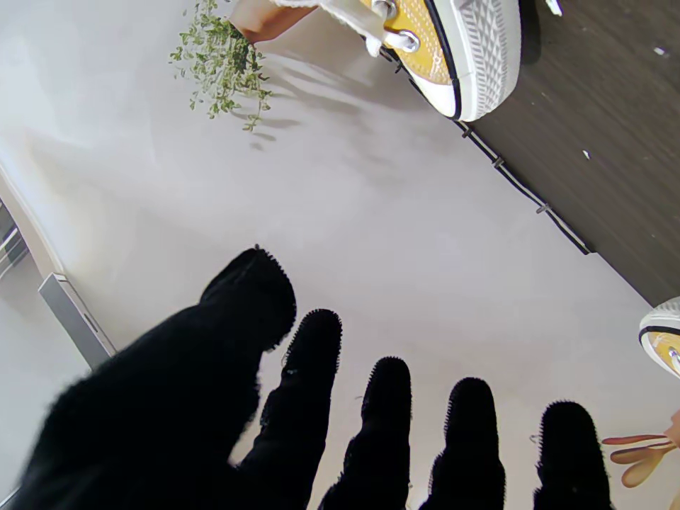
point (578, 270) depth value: 418 millimeters.
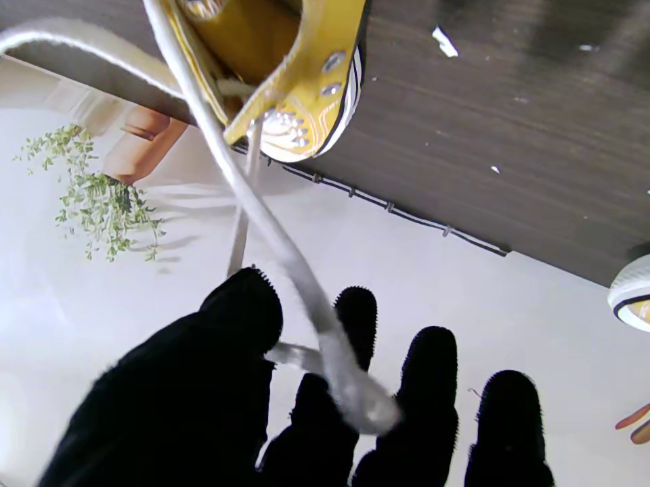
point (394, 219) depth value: 458 millimeters.
